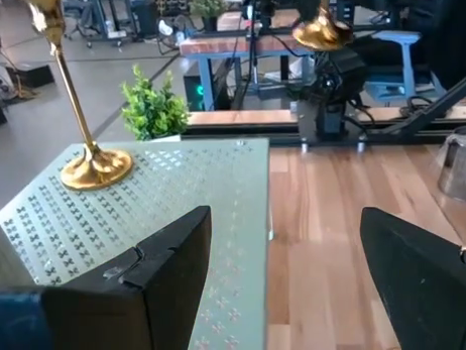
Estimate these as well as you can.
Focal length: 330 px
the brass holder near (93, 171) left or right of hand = left
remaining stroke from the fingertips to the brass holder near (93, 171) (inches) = 7.4
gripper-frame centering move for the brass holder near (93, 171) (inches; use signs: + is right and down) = [-6.5, 1.9]
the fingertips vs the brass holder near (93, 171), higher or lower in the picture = lower
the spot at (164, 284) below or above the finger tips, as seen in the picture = below
